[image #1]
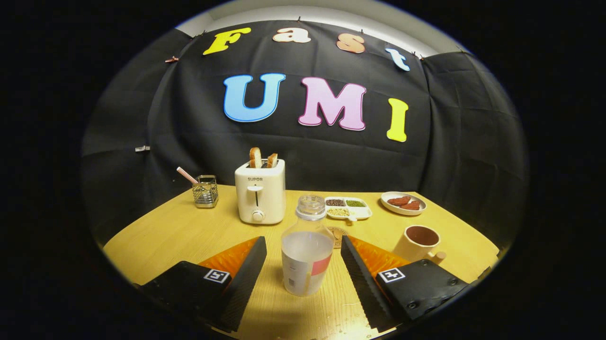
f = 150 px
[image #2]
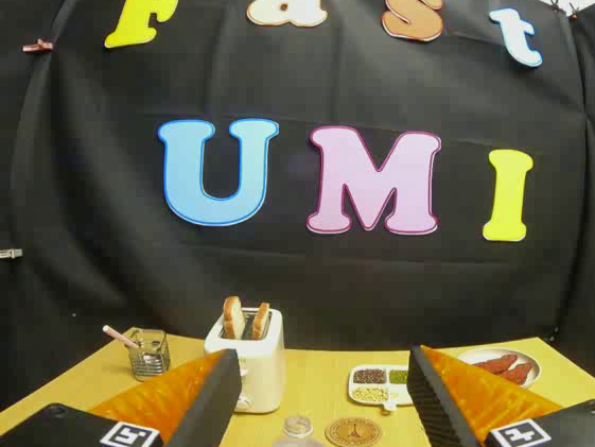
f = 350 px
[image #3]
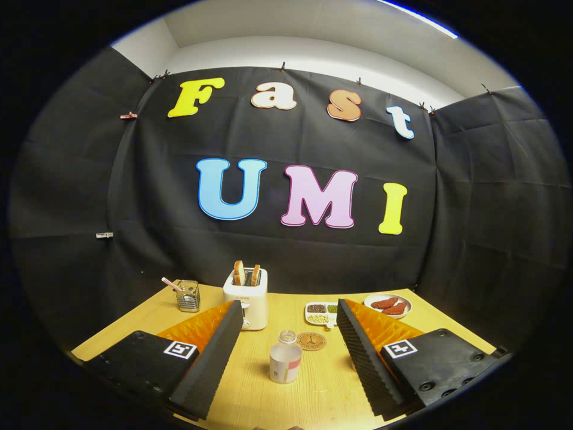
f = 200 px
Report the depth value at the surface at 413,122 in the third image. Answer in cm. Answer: about 99.5 centimetres
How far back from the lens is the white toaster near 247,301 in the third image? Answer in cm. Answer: about 46.1 centimetres
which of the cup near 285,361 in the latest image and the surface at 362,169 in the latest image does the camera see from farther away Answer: the surface at 362,169 in the latest image
